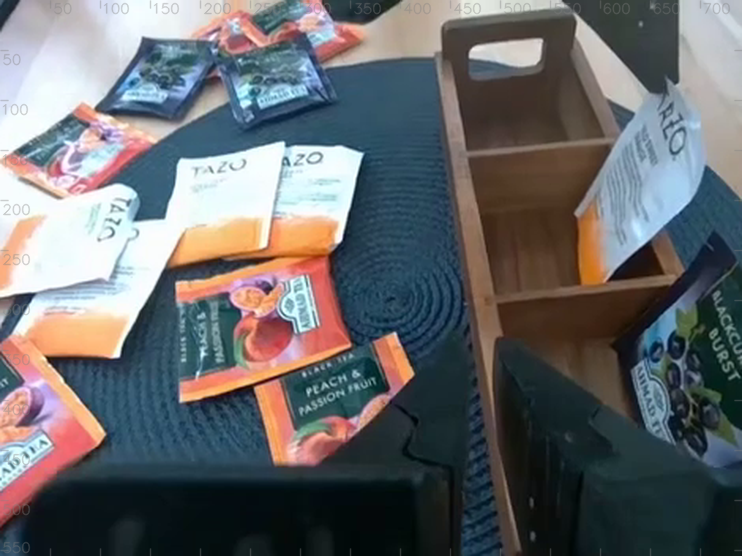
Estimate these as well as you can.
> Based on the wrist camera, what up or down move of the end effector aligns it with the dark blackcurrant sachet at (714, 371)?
Down 2.3 centimetres
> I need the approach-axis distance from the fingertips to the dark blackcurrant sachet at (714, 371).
Approx. 3.8 centimetres
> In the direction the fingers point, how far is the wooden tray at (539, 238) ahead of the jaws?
Approx. 14.9 centimetres
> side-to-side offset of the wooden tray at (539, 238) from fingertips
Right 3.9 centimetres
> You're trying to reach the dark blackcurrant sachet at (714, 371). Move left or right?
Right
